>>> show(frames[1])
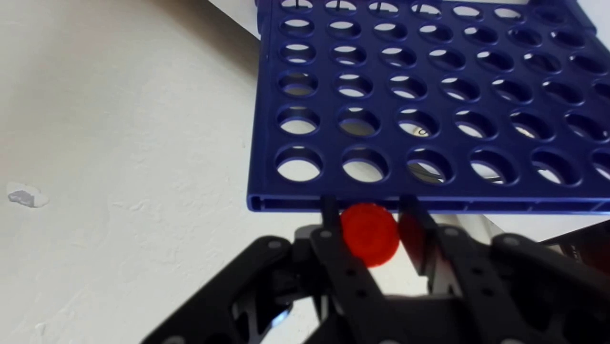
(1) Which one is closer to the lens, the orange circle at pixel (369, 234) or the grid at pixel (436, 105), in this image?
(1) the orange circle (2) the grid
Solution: 1
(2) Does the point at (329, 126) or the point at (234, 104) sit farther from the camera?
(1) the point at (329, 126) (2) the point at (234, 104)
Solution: 2
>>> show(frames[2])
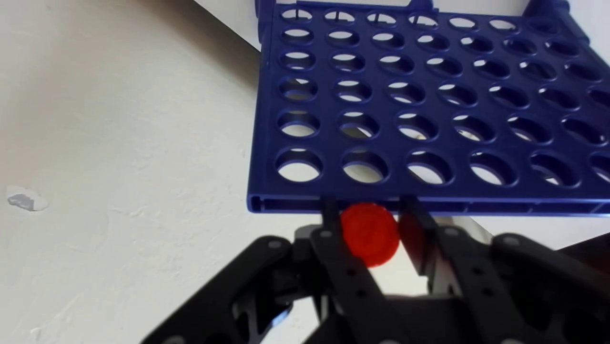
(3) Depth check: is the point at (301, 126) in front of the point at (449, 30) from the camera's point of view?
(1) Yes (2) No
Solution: 1
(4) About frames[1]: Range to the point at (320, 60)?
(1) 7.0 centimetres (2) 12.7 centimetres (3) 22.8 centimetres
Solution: 3
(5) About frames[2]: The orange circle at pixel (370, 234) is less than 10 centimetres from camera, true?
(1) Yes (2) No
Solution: 2
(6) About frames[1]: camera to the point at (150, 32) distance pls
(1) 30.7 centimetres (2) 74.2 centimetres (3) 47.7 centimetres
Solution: 1
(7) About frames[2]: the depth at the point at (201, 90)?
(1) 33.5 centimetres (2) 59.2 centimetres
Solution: 1
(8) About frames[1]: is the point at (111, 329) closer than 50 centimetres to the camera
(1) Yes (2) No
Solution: 1
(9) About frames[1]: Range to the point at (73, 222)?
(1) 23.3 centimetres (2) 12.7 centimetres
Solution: 1
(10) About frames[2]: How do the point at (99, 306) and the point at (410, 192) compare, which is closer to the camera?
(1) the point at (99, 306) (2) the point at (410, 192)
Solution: 2
